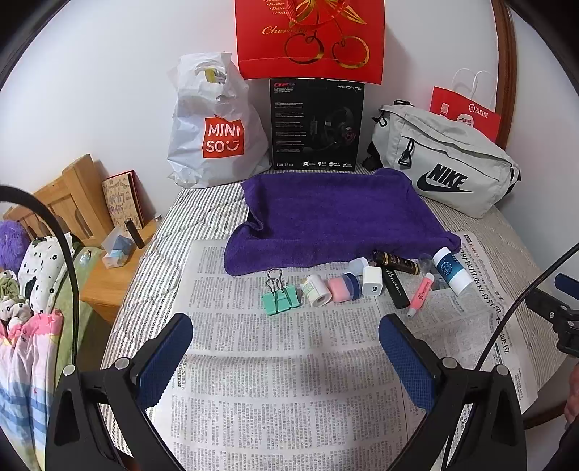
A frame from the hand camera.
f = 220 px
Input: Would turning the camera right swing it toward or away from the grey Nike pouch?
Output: toward
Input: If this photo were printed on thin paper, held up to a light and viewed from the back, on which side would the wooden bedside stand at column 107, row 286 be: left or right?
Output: right
